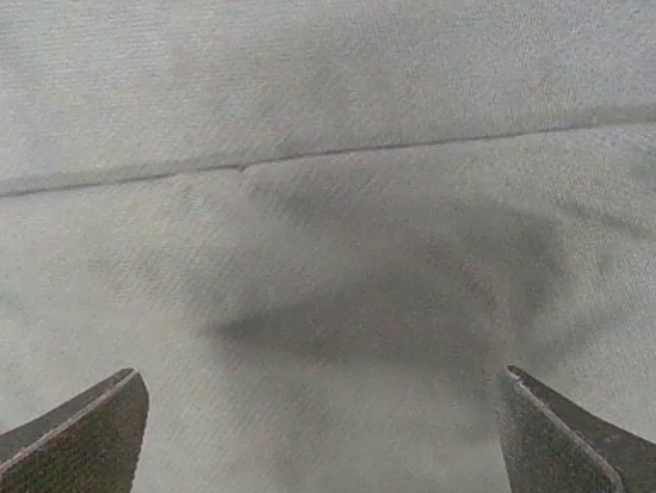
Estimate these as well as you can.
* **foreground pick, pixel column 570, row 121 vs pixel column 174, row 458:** pixel column 570, row 121
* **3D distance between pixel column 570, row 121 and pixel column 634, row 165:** 0.7 inches
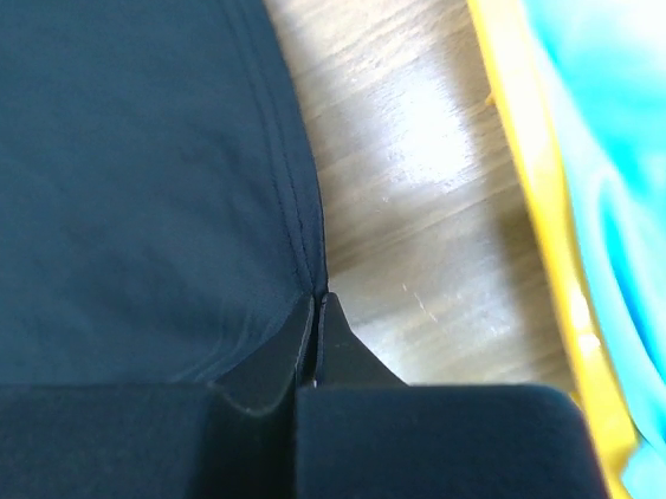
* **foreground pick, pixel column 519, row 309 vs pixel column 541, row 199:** pixel column 541, row 199
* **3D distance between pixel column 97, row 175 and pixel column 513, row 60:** 7.6 inches
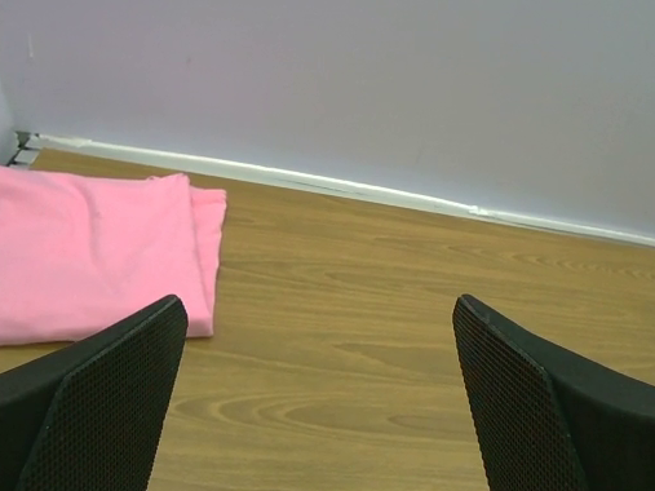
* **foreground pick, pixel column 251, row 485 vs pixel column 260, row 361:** pixel column 251, row 485
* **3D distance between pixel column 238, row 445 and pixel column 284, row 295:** 6.5 inches
